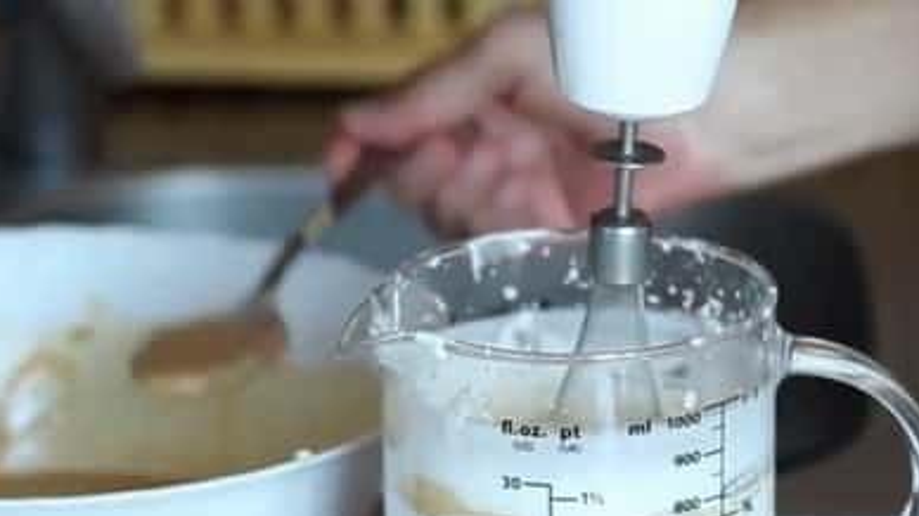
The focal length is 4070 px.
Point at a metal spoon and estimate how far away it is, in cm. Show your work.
Location: (259, 313)
Endpoints: (166, 391), (391, 157)
Size in pixels = √((391 − 166)² + (391 − 157)²) = 325 px
True size ≈ 11.3 cm
Depth = focal length × true size / size in pixels = 4070 × 11.3 / 325 = 141.5 cm
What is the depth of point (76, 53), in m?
1.913
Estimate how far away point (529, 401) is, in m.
1.161
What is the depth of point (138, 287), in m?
1.442
